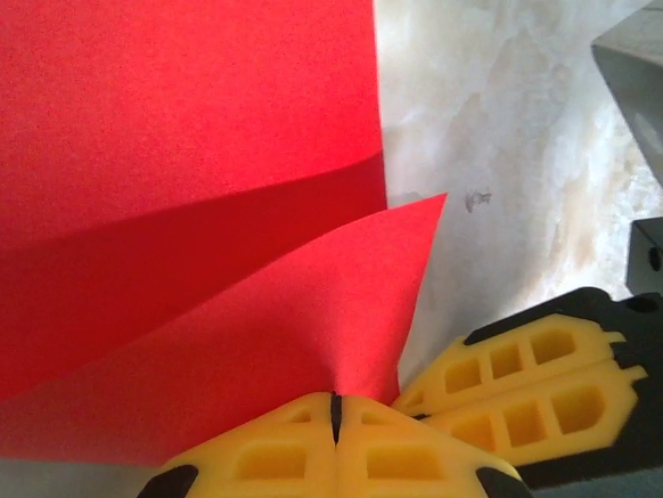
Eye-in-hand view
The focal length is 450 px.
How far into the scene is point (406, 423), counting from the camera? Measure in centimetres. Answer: 7.7
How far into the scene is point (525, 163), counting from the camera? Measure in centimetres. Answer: 15.8
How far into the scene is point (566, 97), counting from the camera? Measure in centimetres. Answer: 17.3
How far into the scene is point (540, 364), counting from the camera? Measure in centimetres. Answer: 11.4
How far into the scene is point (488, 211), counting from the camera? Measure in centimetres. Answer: 14.5
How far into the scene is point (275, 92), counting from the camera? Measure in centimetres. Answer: 8.0
